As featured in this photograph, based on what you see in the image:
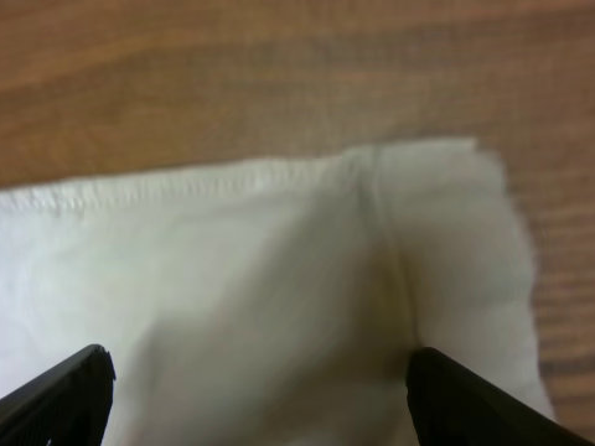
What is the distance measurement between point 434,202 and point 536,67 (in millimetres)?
49

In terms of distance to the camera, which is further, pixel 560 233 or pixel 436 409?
pixel 560 233

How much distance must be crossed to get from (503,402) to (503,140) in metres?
0.076

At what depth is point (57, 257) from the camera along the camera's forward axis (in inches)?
4.93

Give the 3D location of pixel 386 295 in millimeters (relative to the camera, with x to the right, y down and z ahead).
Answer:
(24, 20, 115)

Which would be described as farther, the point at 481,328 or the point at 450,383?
the point at 481,328

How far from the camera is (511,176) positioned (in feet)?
0.384

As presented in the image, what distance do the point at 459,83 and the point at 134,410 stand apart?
137 mm

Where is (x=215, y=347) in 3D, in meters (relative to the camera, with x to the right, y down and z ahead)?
(-0.025, 0.037, 0.117)

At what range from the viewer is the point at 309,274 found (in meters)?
0.118

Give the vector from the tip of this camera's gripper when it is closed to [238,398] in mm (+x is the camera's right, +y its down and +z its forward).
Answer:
(-8, 16, 20)

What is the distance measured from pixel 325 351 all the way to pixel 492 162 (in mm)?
71

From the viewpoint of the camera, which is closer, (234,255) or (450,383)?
(450,383)

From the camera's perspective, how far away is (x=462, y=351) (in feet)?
0.367

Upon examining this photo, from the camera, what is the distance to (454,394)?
7.6 cm

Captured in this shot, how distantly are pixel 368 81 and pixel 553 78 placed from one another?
51 mm

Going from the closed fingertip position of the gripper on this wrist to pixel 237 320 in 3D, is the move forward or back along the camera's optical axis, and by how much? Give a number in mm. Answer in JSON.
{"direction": "forward", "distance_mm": 23}

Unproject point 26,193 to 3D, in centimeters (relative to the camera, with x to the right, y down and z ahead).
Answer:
(-9.3, -1.0, 12.9)

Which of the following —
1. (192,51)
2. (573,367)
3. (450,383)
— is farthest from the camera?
(192,51)

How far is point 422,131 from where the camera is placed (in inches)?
4.76

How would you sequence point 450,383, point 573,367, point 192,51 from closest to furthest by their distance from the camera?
point 450,383 < point 573,367 < point 192,51

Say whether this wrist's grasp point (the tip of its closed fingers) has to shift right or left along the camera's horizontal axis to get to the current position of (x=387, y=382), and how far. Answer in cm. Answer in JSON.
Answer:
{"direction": "right", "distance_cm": 3.4}

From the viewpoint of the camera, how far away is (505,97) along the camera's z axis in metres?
0.120

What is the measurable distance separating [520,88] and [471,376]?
85mm

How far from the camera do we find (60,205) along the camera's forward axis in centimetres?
12.8

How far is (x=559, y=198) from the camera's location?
0.378 feet

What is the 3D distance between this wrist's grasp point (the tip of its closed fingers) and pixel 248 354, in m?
0.023
